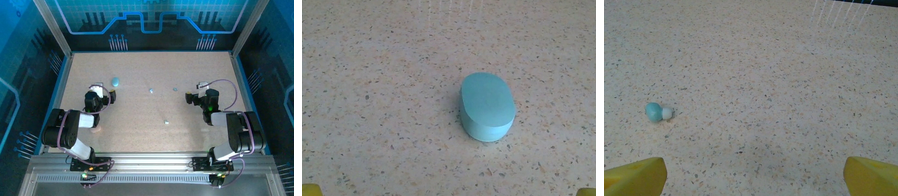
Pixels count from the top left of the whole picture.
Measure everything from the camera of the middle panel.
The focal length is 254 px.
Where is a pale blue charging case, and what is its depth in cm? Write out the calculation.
Location: (488, 106)
Edges: (460, 107), (515, 107)
Span in the image = 515 - 460 = 55 px
Physical span ~ 4.2 cm
Depth = focal length * physical span / span in the image = 254 * 4.2 / 55 = 19.4 cm
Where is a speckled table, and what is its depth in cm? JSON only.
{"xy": [334, 70], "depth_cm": 24.3}
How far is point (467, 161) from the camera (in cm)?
18.7
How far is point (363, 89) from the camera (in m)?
0.228
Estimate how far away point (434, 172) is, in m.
0.180
